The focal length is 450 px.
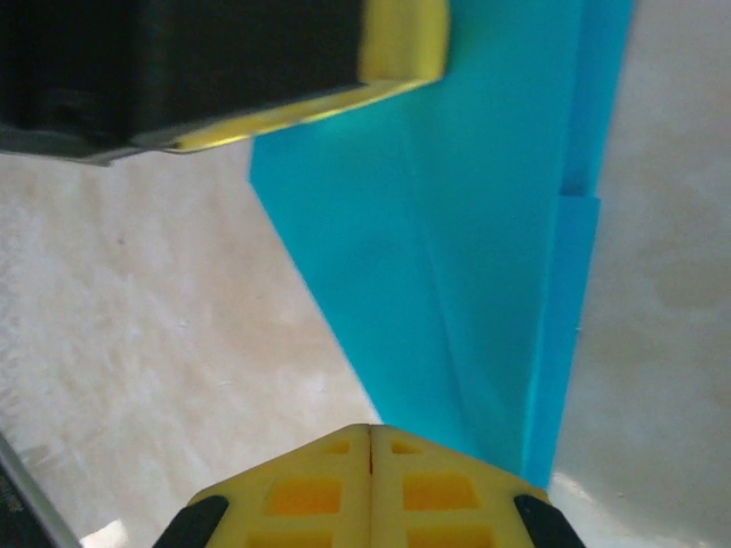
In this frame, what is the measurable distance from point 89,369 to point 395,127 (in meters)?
0.216

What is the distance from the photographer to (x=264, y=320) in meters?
0.151

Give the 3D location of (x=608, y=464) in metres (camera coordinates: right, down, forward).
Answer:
(0.051, 0.039, 0.093)

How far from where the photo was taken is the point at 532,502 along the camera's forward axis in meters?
0.061

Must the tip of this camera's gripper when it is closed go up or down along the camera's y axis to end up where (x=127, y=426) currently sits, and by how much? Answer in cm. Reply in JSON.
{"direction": "down", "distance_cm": 3.7}

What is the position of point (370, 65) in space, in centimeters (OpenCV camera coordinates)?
(0.1, -3.6, 7.5)

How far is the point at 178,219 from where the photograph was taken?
0.575 feet

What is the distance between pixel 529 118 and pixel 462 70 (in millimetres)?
20

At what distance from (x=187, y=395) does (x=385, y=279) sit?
111 millimetres

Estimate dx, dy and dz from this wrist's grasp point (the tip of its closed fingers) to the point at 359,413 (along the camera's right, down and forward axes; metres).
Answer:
(-0.003, 0.004, 0.038)

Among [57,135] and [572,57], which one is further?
[572,57]

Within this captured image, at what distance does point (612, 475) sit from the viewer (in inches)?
3.64

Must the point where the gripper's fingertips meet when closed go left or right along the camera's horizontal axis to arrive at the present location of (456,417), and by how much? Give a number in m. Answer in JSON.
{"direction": "right", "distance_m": 0.022}

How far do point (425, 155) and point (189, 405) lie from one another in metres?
0.141

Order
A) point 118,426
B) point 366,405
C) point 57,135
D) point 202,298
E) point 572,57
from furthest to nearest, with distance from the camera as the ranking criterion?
1. point 118,426
2. point 202,298
3. point 366,405
4. point 572,57
5. point 57,135

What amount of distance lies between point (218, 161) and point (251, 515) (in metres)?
0.127

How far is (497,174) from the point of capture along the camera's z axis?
9.9cm

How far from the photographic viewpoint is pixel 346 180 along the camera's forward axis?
0.410ft

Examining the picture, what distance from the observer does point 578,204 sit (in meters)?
0.091

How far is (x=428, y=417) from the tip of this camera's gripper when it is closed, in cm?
2.8

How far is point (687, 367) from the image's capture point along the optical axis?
83 millimetres

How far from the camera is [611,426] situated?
0.092m

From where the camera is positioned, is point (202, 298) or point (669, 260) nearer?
point (669, 260)

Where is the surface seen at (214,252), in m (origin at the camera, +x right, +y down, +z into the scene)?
(-0.055, -0.009, 0.164)

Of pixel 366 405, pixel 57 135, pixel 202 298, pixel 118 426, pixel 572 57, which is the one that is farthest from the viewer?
pixel 118 426

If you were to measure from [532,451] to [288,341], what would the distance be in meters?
0.079

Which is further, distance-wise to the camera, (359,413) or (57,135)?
(359,413)
